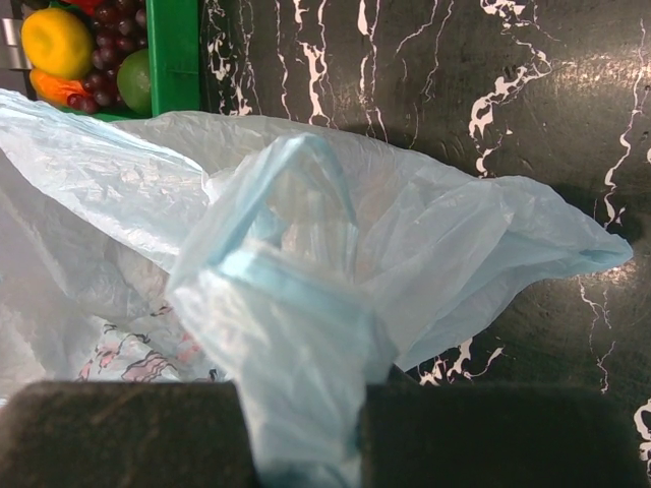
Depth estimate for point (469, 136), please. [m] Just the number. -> 0.311
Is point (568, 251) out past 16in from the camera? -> No
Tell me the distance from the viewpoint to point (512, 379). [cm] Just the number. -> 32.6
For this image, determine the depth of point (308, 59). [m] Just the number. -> 0.388
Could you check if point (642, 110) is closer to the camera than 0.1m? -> No
